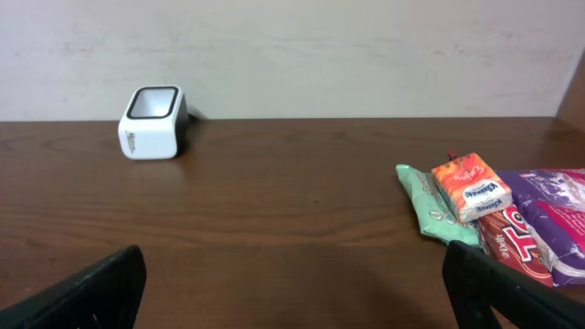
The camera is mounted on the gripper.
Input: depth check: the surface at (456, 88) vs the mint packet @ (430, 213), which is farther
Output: The surface at (456, 88)
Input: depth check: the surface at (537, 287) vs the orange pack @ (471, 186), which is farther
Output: The orange pack @ (471, 186)
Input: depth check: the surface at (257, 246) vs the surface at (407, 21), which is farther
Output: The surface at (407, 21)
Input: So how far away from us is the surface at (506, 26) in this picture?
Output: About 54.5cm
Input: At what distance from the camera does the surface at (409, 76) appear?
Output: About 58.3cm
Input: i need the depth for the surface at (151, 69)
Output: About 55.7cm
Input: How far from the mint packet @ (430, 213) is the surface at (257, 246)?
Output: About 19.2cm
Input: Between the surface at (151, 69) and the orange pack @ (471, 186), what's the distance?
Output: About 55.3cm
